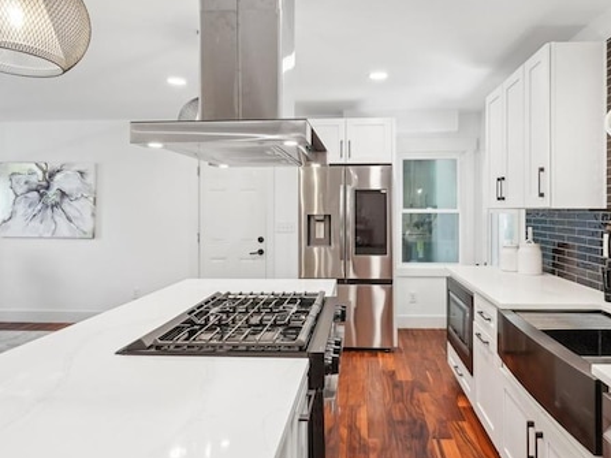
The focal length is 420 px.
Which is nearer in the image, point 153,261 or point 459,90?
point 459,90

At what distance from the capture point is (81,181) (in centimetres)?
537

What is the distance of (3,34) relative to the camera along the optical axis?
1.09m

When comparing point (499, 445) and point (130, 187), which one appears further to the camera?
point (130, 187)

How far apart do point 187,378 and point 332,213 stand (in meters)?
2.99

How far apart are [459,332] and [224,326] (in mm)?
1964

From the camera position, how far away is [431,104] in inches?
166

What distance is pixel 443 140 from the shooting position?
4.61 m

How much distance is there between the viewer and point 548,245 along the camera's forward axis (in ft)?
9.58

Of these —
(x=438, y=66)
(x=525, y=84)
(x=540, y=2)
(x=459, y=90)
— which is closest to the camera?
(x=540, y=2)

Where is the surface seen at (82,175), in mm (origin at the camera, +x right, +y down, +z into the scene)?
(-2731, -671, 5362)

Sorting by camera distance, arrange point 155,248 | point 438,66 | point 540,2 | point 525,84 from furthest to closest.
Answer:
point 155,248 → point 438,66 → point 525,84 → point 540,2

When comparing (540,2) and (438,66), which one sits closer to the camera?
(540,2)

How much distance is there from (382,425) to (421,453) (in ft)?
1.18

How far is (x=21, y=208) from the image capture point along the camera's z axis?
5.48m

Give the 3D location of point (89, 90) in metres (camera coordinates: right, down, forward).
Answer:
(-2.00, -1.29, 4.00)

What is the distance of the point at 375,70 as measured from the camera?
3.20 meters

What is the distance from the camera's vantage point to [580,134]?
2178 mm

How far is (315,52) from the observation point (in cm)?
288

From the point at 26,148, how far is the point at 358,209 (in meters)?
4.34

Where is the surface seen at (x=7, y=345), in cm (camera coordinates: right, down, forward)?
(-309, 120, 468)

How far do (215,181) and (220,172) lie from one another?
0.13m

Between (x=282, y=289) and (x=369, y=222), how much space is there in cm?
188
